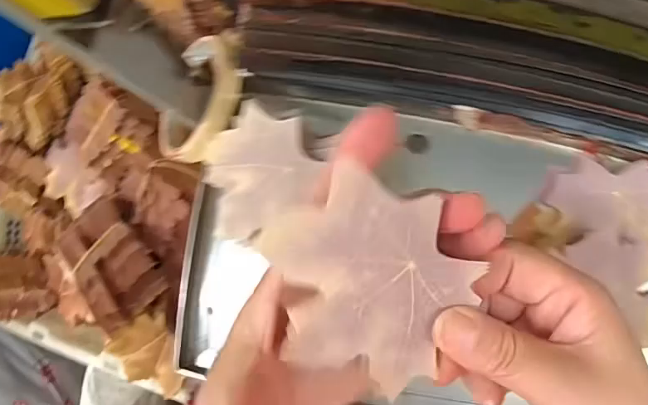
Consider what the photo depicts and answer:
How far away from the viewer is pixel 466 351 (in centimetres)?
17.4

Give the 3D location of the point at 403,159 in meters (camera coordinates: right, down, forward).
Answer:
(0.051, -0.028, 0.326)

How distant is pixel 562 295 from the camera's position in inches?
7.02

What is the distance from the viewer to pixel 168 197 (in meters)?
0.413

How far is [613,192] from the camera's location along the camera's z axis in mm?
286

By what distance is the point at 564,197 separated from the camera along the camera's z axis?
0.298 m

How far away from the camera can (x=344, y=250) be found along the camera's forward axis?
164 millimetres

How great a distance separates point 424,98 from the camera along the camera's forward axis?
307 mm

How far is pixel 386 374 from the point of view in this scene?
7.21 inches

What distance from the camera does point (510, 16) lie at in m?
0.239

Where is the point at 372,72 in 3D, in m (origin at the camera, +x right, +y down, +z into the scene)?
(0.027, -0.078, 0.300)
